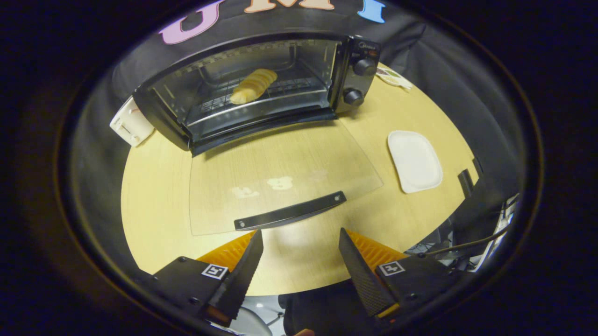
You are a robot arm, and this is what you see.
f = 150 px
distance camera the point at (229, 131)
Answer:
0.220m.
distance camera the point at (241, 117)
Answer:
0.228m.
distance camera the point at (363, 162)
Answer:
0.247m.
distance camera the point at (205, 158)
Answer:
0.245m.
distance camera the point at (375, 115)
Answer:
0.300m.
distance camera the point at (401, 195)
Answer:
0.223m.
